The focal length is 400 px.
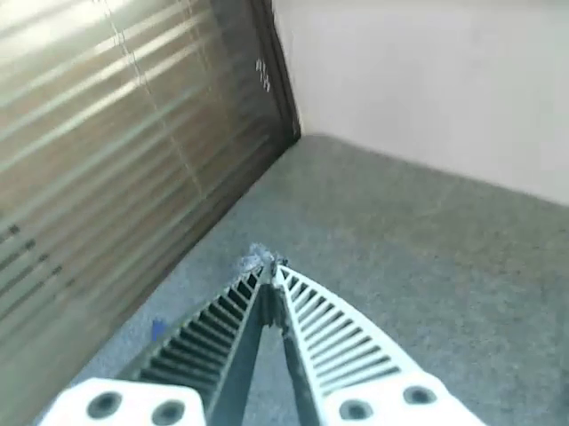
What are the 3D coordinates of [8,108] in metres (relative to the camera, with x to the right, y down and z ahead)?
(-0.253, -0.096, 0.368)

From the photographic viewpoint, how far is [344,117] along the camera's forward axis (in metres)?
0.608

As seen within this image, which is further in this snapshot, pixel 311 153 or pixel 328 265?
pixel 311 153

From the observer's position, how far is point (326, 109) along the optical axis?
0.624m

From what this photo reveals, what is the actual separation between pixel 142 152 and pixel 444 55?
36.4 cm

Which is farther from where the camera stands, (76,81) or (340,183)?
(340,183)

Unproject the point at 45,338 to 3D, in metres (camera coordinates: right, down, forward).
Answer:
(-0.278, 0.146, 0.468)

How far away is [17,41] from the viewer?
0.355 meters

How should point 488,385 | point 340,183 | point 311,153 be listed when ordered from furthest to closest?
point 311,153, point 340,183, point 488,385

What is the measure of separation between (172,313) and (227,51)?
1.125 ft

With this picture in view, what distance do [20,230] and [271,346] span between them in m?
0.284

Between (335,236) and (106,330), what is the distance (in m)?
0.321

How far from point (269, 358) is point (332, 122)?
0.376 metres

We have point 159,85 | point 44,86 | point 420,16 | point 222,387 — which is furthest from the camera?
point 159,85

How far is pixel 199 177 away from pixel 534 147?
414mm

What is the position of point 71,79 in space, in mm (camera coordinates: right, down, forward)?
(-211, -133, 400)

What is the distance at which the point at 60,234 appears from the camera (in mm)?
442

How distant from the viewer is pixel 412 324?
0.401m

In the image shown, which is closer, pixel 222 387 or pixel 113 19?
pixel 222 387

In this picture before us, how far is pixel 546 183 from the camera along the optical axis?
0.461 m

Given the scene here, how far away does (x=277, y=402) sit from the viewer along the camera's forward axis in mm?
386

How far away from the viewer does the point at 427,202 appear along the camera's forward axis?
1.641 feet

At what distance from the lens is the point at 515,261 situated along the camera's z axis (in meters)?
0.419
